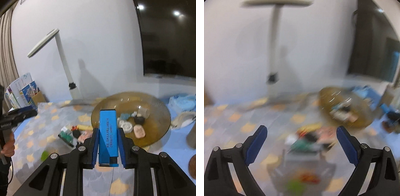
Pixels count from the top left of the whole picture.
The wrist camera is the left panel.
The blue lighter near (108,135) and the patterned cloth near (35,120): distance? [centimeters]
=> 59 cm
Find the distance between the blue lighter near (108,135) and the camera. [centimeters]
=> 10 cm
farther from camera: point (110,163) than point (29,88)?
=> No
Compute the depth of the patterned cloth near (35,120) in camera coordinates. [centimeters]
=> 50 cm
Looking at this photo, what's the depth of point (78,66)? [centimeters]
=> 48 cm
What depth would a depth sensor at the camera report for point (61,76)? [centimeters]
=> 54 cm
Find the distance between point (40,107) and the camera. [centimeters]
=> 60 cm
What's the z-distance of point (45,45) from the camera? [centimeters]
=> 45 cm
